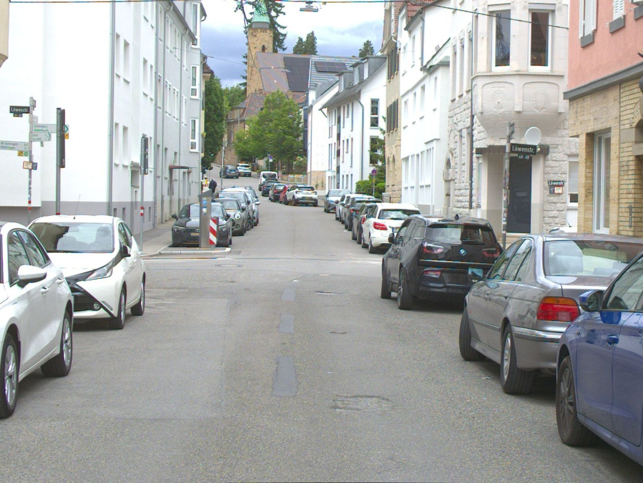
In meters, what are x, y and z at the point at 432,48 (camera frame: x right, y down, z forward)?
(5.09, -8.79, 63.03)

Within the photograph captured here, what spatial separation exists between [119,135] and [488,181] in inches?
470

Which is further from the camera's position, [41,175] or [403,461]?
[41,175]

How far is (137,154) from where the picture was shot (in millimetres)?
46373

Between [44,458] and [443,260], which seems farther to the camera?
[443,260]

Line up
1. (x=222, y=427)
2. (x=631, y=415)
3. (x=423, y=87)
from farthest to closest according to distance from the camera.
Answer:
(x=423, y=87), (x=222, y=427), (x=631, y=415)

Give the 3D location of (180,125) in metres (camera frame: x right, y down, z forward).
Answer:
(-6.34, -5.17, 61.91)

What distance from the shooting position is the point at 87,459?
8623mm

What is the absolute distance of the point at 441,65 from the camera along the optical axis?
5944 centimetres

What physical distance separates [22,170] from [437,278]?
21.8 m

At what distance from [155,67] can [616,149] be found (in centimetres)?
2699

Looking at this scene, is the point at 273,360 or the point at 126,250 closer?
the point at 273,360

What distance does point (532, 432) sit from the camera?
10.0 m

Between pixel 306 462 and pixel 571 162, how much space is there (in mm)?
32760

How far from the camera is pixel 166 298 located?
77.5ft

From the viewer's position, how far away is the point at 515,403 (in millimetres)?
11588

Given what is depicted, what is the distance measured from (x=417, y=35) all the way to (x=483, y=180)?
86.5 ft

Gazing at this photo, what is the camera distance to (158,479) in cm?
795

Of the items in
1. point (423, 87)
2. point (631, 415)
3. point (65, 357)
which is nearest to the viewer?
point (631, 415)

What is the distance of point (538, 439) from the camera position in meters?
9.65

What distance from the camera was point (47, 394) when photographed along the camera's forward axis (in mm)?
11623

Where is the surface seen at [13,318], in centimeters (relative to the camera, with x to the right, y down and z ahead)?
(-222, 55, 997)

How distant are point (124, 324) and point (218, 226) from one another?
2298 cm
